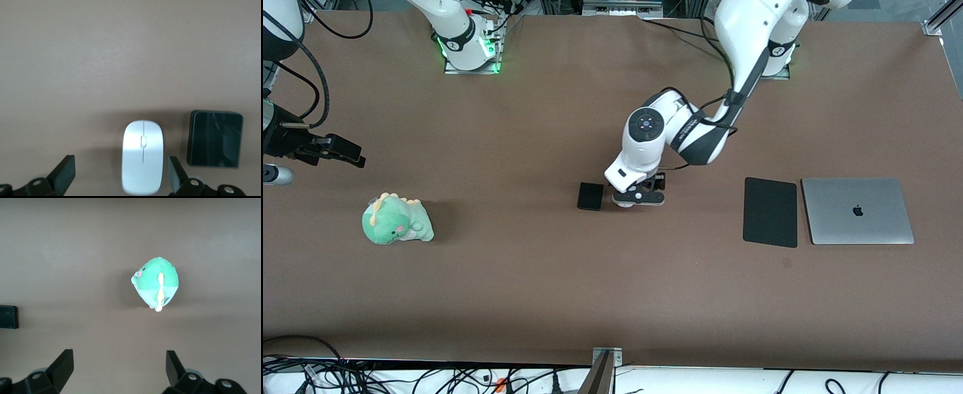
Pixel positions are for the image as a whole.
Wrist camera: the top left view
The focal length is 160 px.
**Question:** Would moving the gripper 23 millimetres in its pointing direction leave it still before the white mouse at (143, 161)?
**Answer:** yes

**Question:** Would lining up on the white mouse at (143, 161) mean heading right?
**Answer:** yes

